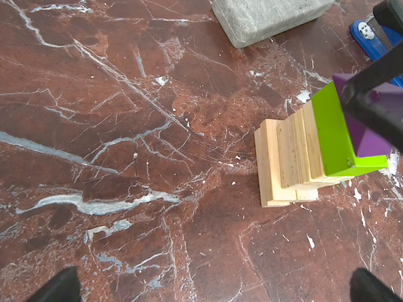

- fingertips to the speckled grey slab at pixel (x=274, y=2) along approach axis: 0.288 m
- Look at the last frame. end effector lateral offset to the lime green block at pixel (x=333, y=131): right 0.085 m
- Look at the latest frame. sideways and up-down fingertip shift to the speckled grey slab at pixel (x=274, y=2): right 0.071 m and up 0.074 m
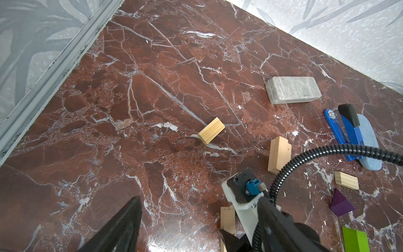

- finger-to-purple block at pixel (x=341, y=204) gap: 0.437 m
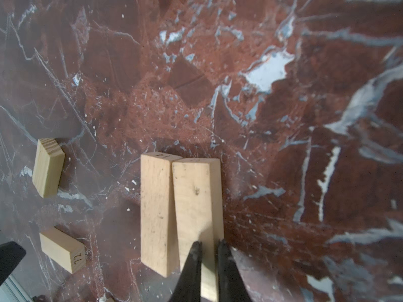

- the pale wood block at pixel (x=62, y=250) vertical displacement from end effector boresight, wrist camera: down 0.087 m
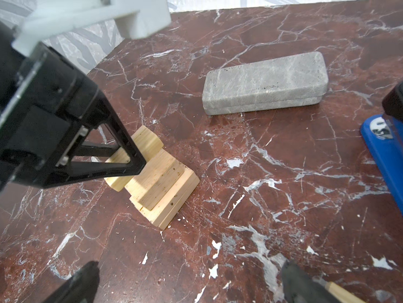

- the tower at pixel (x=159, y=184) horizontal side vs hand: left
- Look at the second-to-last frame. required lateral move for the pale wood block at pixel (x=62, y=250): left
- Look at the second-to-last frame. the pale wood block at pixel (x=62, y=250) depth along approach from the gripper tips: 0.062 m
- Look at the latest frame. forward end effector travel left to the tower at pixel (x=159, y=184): 0.114 m
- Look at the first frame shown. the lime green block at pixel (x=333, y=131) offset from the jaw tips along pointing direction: 0.109 m
